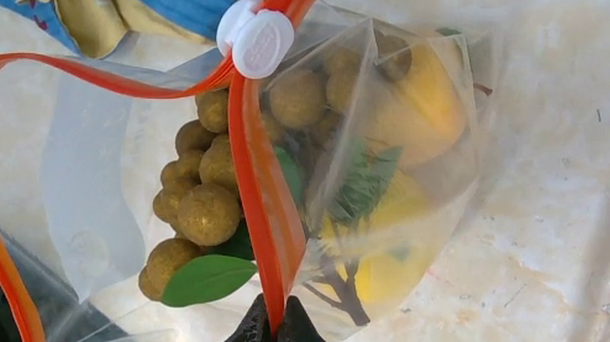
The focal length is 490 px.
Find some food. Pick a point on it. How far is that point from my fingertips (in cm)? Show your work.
Where the fingertips would meet: at (279, 295), depth: about 14.9 cm
Food: at (210, 214), depth: about 20.9 cm
Ahead = object depth - fingertip depth = 20.9 - 14.9 = 6.0 cm
Right of the fingertips: about -3.1 cm
Down from the fingertips: about -2.7 cm
Total distance = sqrt(ahead^2 + right^2 + down^2) = sqrt(6.0^2 + (-3.1)^2 + (-2.7)^2) = 7.3 cm
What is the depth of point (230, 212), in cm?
21.1
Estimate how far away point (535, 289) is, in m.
0.315
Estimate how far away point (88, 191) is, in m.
0.464
